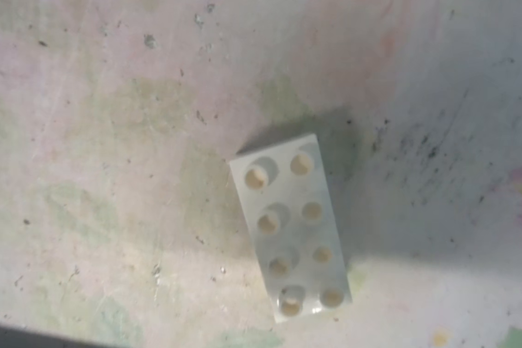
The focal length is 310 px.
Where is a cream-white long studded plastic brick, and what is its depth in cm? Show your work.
Position in the image: (279, 175)
Edges: (271, 146), (320, 311)
Apparent span = sqrt((320 - 271)^2 + (311 - 146)^2) = 172 px
True span: about 6.2 cm
Depth = focal length * true span / apparent span = 310 * 6.2 / 172 = 11.2 cm
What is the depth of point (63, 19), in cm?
11.8
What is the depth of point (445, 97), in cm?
12.1
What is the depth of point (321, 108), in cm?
12.3
